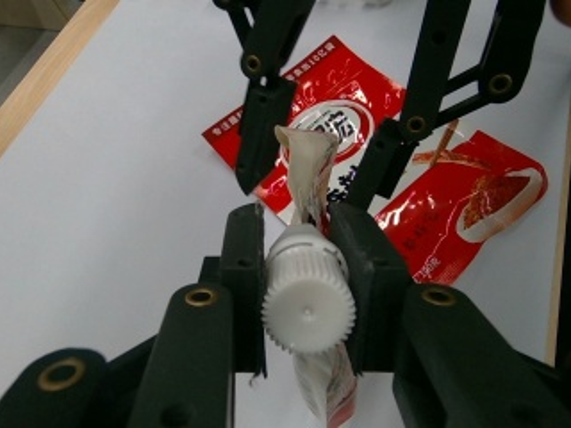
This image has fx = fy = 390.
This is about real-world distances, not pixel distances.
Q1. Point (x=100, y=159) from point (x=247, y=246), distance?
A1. roughly 330 millimeters

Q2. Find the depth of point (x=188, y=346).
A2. roughly 59 millimeters

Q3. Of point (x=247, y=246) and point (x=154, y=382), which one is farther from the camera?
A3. point (x=247, y=246)

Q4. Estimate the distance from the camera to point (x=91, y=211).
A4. roughly 335 millimeters

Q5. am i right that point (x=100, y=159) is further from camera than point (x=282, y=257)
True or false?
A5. true

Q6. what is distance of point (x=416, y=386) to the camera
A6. roughly 70 millimeters

